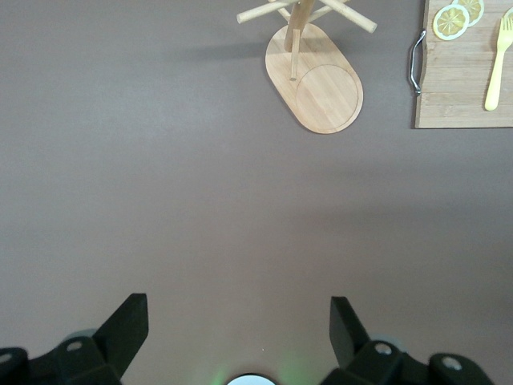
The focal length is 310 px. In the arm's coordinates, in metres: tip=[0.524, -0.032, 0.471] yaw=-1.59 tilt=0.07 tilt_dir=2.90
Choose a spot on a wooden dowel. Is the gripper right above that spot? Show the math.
Wooden dowel: pixel (357, 18)
Spot straight below the gripper: (257, 190)
Gap right in the picture ≈ 0.114 m
Gap up in the picture ≈ 0.218 m
Picture right, in the arm's axes = (cos(yaw), sin(yaw)) = (cos(-1.59), sin(-1.59)) = (-0.019, -1.000)
Picture up, in the arm's axes = (-sin(yaw), cos(yaw)) = (1.000, -0.019)
Move = gap right * picture right + gap up * picture up = 0.114 * (-0.019, -1.000) + 0.218 * (1.000, -0.019) = (0.216, -0.118) m
Target = tip + move = (0.524, -0.032) + (0.216, -0.118) = (0.740, -0.150) m
Distance to move = sqrt(0.216^2 + (-0.118)^2) = 0.246 m
Lined up (within 0.02 m)? 0.246 >= 0.02, so no
